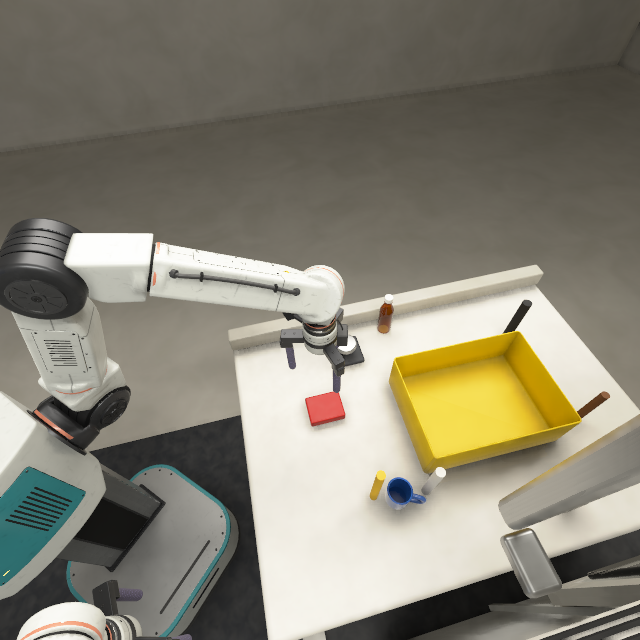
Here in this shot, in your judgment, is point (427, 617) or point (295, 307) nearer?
point (295, 307)

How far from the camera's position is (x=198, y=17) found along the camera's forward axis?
3.35 metres

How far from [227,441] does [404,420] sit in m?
1.15

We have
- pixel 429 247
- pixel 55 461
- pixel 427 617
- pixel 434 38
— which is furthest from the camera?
pixel 434 38

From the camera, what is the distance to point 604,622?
0.42 meters

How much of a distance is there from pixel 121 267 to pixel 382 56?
14.933 ft

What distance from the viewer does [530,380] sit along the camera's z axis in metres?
1.04

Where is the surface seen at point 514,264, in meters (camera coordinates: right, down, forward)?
(1.363, -0.389, 2.573)

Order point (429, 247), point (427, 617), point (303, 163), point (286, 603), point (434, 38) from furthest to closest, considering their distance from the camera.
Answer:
point (434, 38) > point (303, 163) > point (429, 247) > point (427, 617) > point (286, 603)

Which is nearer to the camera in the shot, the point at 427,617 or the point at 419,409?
the point at 419,409

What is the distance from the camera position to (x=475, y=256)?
103.69 inches

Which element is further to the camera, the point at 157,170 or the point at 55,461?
the point at 157,170

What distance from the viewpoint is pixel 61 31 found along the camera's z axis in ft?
10.50

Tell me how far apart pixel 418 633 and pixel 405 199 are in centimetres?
280.1

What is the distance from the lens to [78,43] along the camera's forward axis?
3.29 m

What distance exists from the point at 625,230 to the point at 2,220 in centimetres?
496.3

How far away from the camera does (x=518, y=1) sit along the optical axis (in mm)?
3870

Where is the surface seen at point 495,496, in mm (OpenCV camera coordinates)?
(432, 435, 904)

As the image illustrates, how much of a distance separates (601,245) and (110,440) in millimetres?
3419

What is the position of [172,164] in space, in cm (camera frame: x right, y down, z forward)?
(-142.1, -149.8, 353.6)

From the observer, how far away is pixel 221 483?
1.73 metres

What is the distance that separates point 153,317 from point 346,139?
2.63 m

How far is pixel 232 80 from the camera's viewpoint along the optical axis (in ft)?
12.45
